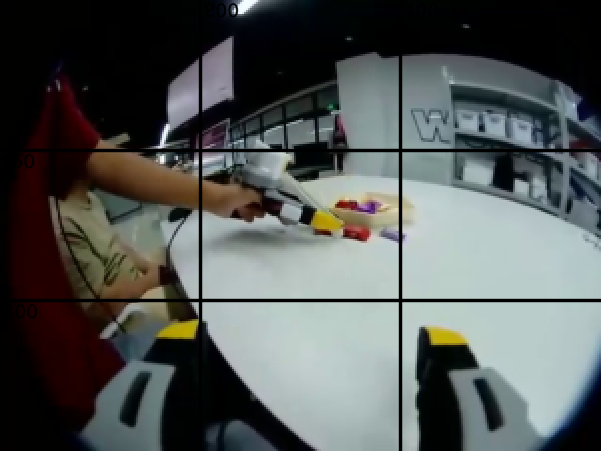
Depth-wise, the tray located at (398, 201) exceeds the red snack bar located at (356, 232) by 139 millimeters.
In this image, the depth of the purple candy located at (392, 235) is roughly 298 millimeters.
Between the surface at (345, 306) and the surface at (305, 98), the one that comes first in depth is the surface at (345, 306).
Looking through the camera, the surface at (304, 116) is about 3383 millimeters away.
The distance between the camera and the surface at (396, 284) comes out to 197 millimeters.
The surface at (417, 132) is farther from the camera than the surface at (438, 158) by 1103 millimeters.
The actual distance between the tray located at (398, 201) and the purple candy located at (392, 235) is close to 194 millimeters.
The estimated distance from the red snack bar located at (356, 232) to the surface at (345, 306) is 159 millimeters.
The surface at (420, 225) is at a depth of 358 millimeters.
